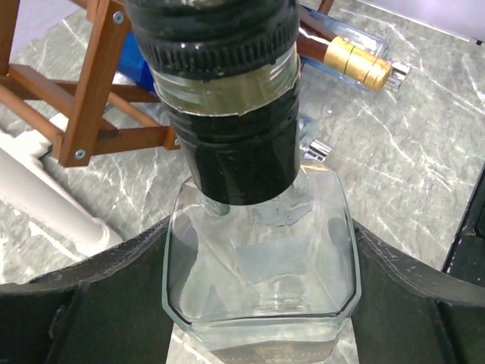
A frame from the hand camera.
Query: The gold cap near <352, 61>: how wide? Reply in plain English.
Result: In reality, the gold cap near <352, 61> is 2.6 centimetres wide.
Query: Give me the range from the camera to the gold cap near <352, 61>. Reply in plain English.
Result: The estimated depth of the gold cap near <352, 61> from the camera is 31.2 centimetres.
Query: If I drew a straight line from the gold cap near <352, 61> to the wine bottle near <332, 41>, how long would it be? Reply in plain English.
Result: The vector from the gold cap near <352, 61> to the wine bottle near <332, 41> has a length of 2.8 centimetres.
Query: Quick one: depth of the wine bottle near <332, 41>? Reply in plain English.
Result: The photo places the wine bottle near <332, 41> at a depth of 31.7 centimetres.
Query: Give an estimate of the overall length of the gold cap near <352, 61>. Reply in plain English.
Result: At its longest, the gold cap near <352, 61> measures roughly 6.4 centimetres.
